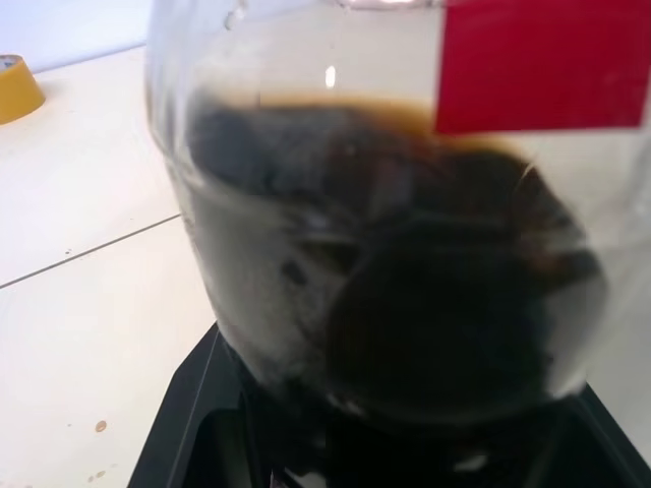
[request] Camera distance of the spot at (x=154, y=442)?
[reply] 61 mm
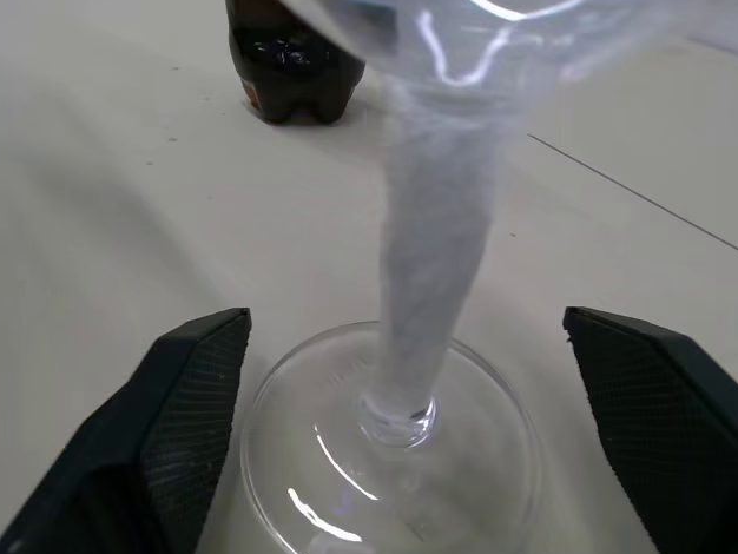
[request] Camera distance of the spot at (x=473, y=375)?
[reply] 126 mm
